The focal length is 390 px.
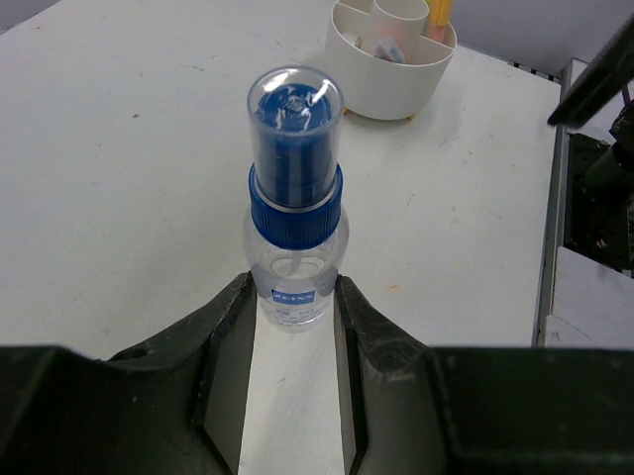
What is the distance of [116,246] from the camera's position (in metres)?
0.358

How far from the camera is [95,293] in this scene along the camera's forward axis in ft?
1.092

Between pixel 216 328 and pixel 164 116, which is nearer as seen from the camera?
pixel 216 328

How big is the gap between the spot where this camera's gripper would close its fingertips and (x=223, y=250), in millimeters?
235

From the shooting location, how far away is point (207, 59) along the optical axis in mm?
511

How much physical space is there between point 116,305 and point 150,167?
15.4cm

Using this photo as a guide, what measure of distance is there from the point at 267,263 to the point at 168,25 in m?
0.560

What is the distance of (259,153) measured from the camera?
0.074 meters

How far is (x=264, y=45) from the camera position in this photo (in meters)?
0.544

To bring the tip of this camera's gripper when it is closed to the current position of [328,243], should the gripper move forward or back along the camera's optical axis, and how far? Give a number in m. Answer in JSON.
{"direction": "back", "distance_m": 0.049}

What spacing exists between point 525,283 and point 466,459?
423mm

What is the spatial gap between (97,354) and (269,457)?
0.519 ft

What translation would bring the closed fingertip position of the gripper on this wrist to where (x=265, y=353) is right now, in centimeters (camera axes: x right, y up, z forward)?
(-3.1, -7.8, 17.9)

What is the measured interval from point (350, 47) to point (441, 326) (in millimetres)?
301

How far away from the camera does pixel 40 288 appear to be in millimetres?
329

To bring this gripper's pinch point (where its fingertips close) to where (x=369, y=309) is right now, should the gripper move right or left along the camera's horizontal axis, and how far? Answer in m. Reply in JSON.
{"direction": "right", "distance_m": 0.022}

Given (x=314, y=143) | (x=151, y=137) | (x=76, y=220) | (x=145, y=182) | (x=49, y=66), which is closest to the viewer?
(x=314, y=143)

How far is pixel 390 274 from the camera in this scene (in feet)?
1.260

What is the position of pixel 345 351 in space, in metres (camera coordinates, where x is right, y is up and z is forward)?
(0.009, -0.029, 0.103)

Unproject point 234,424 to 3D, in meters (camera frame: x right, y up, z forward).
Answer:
(-0.021, -0.052, 0.109)

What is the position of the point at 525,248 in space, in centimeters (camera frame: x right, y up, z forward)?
(23.7, -0.8, 42.4)

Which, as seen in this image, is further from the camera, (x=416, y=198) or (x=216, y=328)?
(x=416, y=198)

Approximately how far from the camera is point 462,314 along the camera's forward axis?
1.223 feet

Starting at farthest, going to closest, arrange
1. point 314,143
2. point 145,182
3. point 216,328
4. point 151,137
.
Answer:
point 151,137, point 145,182, point 216,328, point 314,143

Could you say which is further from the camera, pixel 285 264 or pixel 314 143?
pixel 285 264

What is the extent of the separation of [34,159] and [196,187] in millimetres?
167

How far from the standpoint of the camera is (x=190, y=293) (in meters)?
0.346
